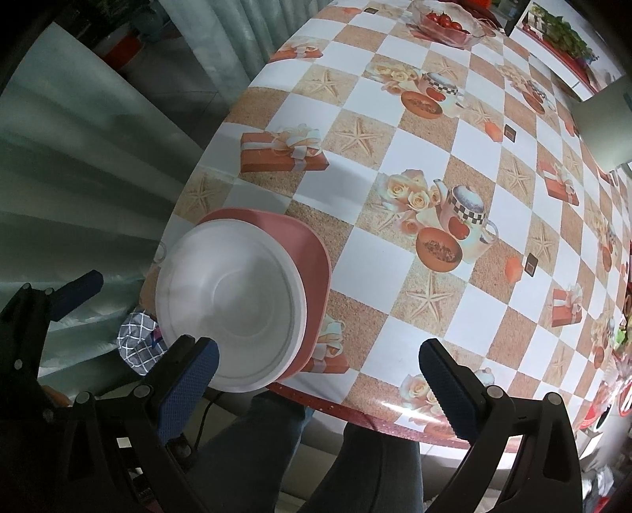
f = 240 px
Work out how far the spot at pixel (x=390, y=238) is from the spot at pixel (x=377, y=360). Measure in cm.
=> 11.7 centimetres
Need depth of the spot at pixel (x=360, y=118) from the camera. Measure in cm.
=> 22.1 centimetres
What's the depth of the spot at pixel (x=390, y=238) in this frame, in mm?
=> 217 millimetres
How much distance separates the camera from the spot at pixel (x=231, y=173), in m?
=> 0.229 metres
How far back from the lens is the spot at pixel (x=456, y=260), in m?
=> 0.211 metres
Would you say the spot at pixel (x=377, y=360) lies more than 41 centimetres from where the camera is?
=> no
